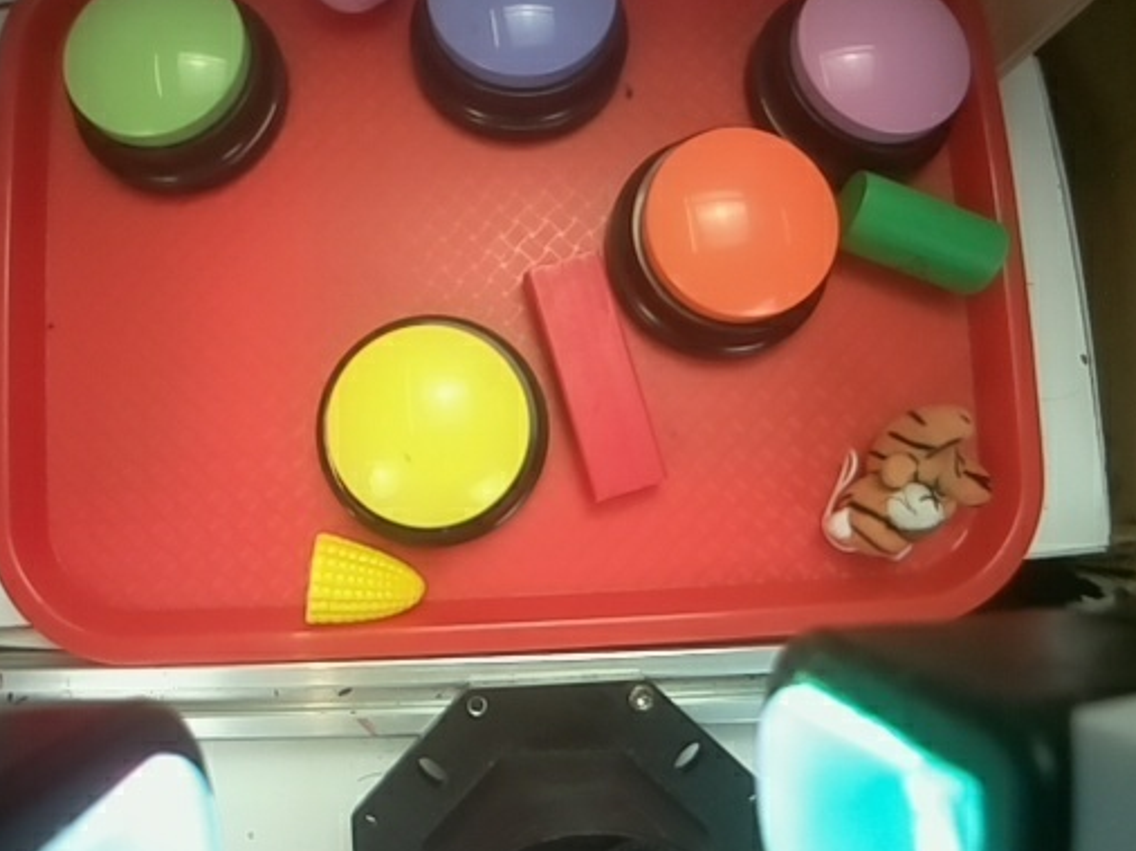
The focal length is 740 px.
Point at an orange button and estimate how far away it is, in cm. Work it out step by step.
Position in the image: (739, 225)
Edge pixels: (634, 225), (838, 225)
Apparent span = 838 - 634 = 204 px
Physical span ≈ 7.5 cm
Depth = focal length · physical span / apparent span = 740 · 7.5 / 204 = 27.2 cm
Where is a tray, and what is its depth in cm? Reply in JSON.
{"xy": [156, 495], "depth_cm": 28.8}
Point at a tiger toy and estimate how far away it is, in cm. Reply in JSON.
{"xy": [912, 479], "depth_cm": 26.7}
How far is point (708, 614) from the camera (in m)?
0.279
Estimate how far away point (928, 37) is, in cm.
26.8
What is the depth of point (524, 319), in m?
0.294
